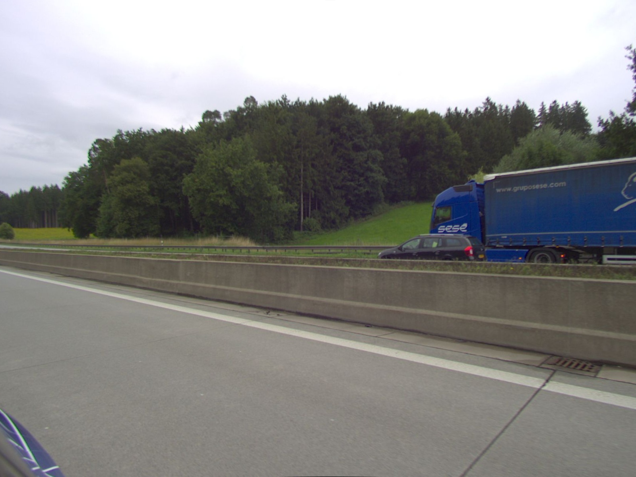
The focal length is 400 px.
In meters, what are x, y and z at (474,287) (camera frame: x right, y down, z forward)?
(2.31, 0.70, 5.79)

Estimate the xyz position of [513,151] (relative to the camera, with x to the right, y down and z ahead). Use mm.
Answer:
(17995, -7771, 35796)

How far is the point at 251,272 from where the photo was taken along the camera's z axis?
31.0ft

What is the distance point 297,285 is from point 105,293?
6.92 m

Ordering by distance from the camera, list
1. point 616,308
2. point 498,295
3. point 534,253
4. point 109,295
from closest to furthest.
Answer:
1. point 616,308
2. point 498,295
3. point 109,295
4. point 534,253

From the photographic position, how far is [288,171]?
75264mm

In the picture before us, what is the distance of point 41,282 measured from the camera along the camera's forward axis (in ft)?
51.9

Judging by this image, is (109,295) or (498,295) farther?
(109,295)

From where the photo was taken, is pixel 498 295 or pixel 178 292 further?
pixel 178 292

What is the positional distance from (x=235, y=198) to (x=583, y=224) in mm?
47058

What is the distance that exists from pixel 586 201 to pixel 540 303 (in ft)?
39.1

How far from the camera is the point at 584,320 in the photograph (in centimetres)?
484

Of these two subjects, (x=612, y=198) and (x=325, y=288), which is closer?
(x=325, y=288)

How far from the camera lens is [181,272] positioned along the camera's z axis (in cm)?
1167

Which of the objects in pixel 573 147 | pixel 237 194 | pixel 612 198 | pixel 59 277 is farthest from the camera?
pixel 237 194

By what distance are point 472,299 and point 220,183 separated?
170ft

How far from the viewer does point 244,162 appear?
61494 mm

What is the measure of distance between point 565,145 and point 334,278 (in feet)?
111

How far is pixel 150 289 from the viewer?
12.8 m

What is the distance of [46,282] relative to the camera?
15846 mm

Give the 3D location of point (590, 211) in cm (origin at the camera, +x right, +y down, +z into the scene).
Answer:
(1014, -99, 1443)

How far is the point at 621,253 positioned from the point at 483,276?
11.9m

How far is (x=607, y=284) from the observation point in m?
4.69
